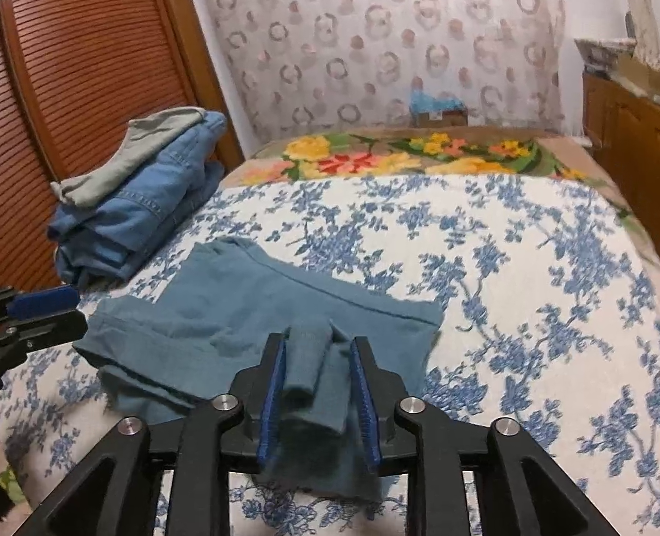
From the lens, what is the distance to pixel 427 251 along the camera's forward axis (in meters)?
0.25

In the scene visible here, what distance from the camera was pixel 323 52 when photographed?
5.479 feet

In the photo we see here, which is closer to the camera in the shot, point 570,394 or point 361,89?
point 570,394

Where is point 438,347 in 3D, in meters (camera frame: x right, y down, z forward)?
(0.066, 0.048, 0.182)

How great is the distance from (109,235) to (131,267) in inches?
1.84

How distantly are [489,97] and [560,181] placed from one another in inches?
67.80

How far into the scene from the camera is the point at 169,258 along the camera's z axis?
33.9 cm

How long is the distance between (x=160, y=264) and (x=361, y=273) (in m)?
0.24

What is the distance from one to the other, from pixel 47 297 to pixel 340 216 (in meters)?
0.27

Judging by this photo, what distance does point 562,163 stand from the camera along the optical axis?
2.766ft

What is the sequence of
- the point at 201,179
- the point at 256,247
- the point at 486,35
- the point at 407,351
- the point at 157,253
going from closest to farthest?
1. the point at 407,351
2. the point at 256,247
3. the point at 157,253
4. the point at 201,179
5. the point at 486,35

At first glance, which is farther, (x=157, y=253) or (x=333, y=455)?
(x=157, y=253)

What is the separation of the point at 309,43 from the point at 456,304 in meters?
2.05

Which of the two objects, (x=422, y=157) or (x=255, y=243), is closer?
(x=255, y=243)

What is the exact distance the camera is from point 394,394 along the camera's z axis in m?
0.08

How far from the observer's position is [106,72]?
71.7cm

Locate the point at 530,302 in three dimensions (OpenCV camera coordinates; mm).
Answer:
(138, 24, 186)

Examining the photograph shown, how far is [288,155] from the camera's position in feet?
4.15

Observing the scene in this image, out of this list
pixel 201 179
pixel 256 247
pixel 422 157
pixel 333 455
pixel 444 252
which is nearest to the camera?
pixel 333 455

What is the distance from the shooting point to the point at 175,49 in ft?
3.19

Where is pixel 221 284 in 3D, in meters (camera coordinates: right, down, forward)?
(-0.089, 0.014, 0.252)

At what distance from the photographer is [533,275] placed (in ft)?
0.66

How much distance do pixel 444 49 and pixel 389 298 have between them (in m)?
1.92
